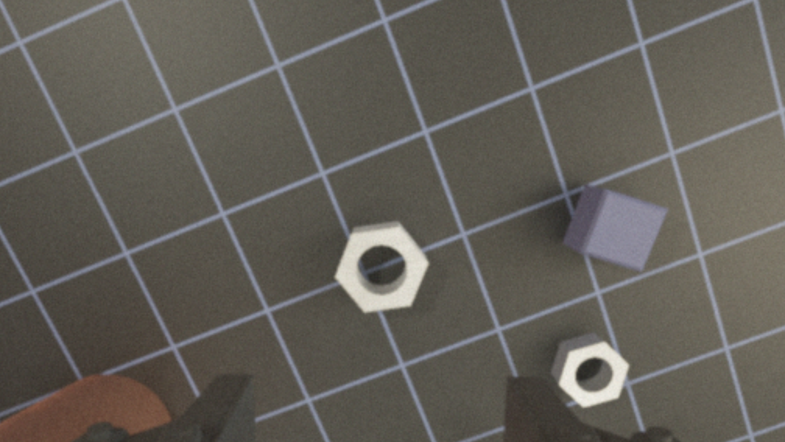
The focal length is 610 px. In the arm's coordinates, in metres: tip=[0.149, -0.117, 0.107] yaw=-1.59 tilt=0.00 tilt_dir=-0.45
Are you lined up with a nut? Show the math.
Nut: at (390, 291)
Spot straight below the gripper: (380, 308)
Gap right in the image ≈ 0.004 m
Gap up in the image ≈ 0.006 m
Image right, in the arm's axes = (cos(yaw), sin(yaw)) = (cos(-1.59), sin(-1.59)) = (-0.019, -1.000)
Image up, in the arm's axes = (-sin(yaw), cos(yaw)) = (1.000, -0.019)
Move = gap right × image right + gap up × image up = 0.004 × (-0.019, -1.000) + 0.006 × (1.000, -0.019) = (0.006, -0.004) m
Target = tip + move = (0.149, -0.117) + (0.006, -0.004) = (0.155, -0.121) m
Length of the move = √(0.006² + (-0.004)²) = 0.007 m
Lined up (within 0.02 m)? 0.007 < 0.02, so yes
